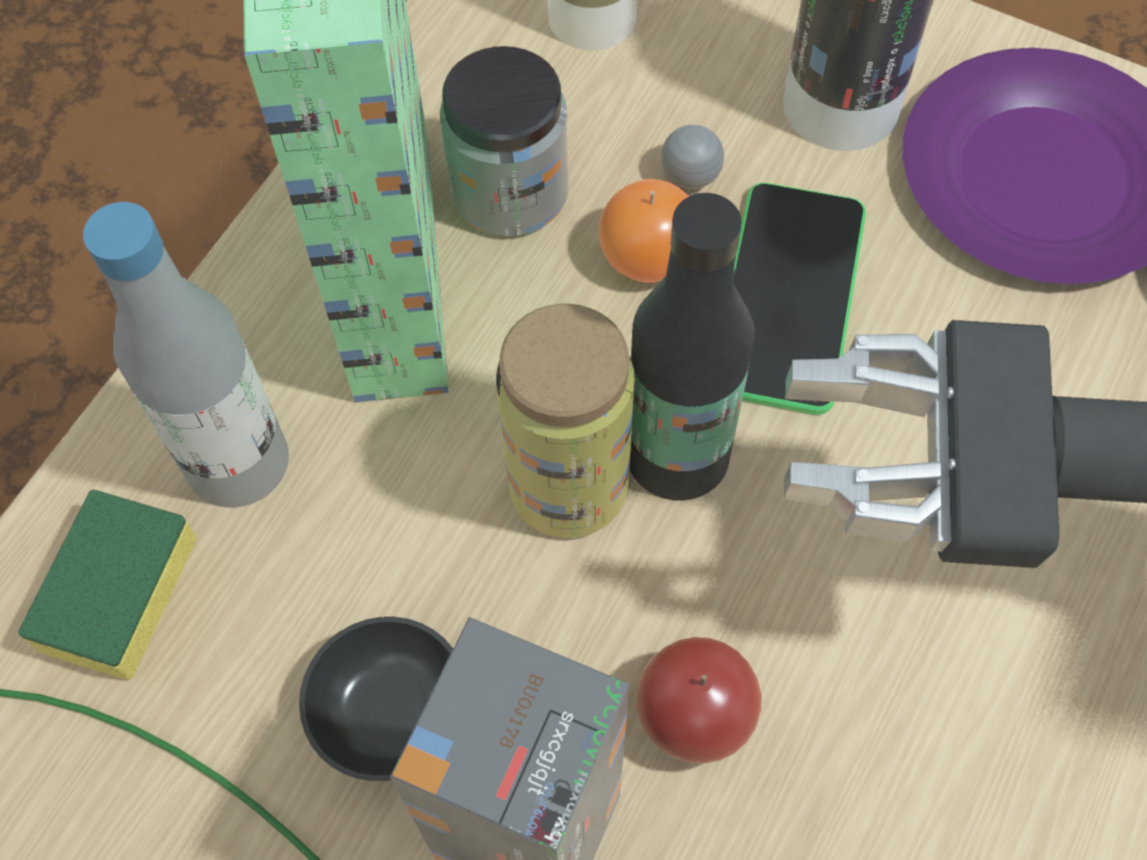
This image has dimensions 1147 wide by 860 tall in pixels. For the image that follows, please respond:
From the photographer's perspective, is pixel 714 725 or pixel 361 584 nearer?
pixel 714 725

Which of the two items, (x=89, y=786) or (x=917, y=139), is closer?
(x=89, y=786)

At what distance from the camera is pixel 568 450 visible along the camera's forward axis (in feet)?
2.28

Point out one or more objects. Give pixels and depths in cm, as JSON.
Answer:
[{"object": "plate", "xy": [1034, 163], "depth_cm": 90.7}]

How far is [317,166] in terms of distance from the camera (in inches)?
25.22

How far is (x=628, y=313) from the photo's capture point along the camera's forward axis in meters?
0.87

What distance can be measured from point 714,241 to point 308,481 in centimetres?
31.6

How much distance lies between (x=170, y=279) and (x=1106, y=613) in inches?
20.37

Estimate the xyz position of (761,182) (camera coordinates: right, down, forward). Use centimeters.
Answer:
(11.8, -15.5, 89.8)

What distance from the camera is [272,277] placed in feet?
2.89

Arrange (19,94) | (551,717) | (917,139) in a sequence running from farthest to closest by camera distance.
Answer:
(19,94), (917,139), (551,717)

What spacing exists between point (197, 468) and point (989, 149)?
0.53m

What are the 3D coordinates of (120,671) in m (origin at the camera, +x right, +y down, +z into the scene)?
(-0.238, 0.127, 0.750)

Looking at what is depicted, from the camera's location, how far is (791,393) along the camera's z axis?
659 mm

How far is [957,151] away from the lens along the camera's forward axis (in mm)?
910

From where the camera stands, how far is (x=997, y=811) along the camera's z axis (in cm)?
73.0

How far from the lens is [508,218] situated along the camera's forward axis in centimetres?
86.8

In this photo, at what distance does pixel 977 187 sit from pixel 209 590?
0.53m
